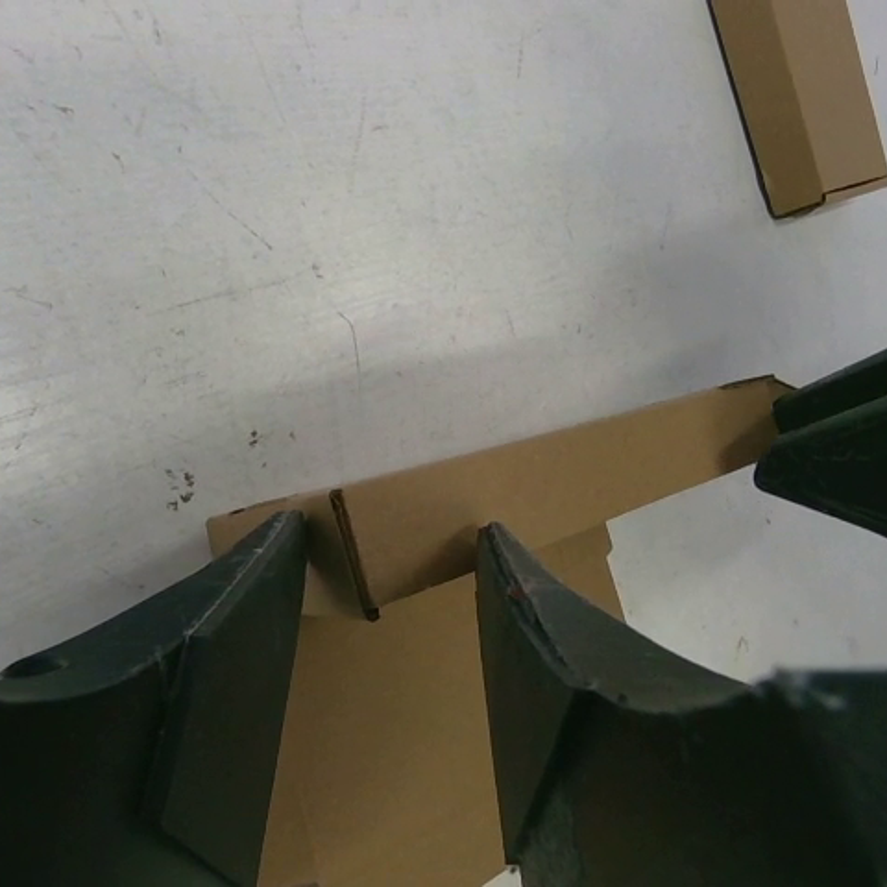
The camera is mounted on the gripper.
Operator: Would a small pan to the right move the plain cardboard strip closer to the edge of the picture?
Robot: No.
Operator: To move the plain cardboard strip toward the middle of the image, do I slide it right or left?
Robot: Left.
